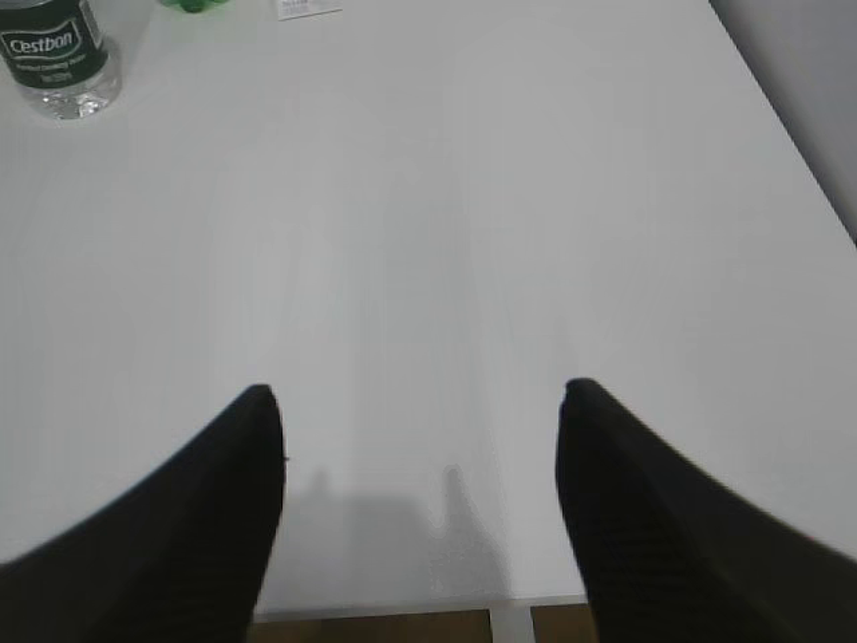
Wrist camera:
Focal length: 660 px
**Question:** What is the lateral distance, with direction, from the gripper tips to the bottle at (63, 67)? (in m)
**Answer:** The lateral offset of the bottle at (63, 67) from the gripper fingertips is 0.194 m to the left.

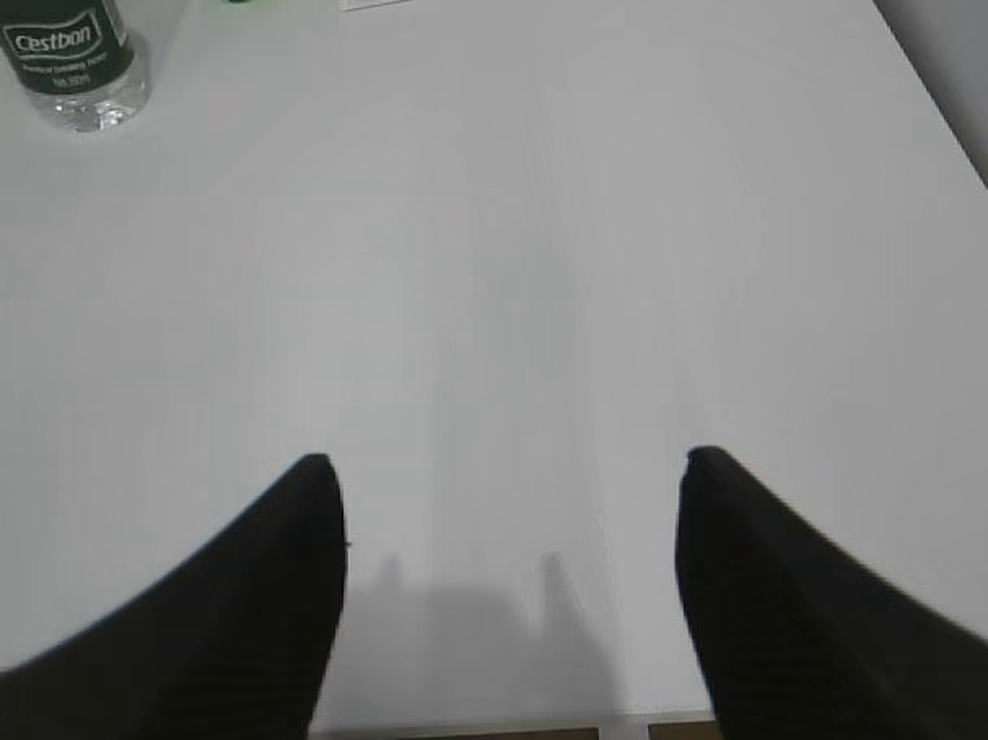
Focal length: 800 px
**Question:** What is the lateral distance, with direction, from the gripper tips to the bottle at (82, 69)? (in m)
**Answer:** The lateral offset of the bottle at (82, 69) from the gripper fingertips is 0.192 m to the left.

